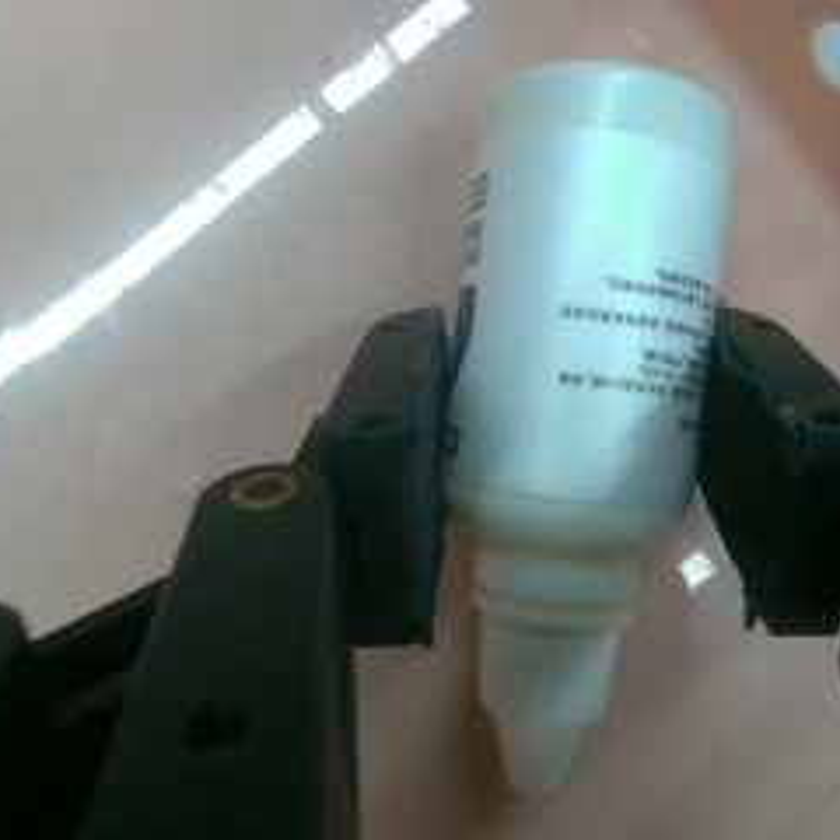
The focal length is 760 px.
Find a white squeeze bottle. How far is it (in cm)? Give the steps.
Position in the image: (596, 208)
Edge pixels: (533, 793), (614, 63)
Span in pixels = √((614 − 533)² + (793 − 63)²) = 734 px
Actual span ≈ 8.6 cm
Distance from the camera = focal length × actual span ÷ span in pixels = 760 × 8.6 ÷ 734 = 8.9 cm
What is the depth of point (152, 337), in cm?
10.4
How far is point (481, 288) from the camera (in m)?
0.09
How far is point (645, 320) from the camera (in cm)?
8.4
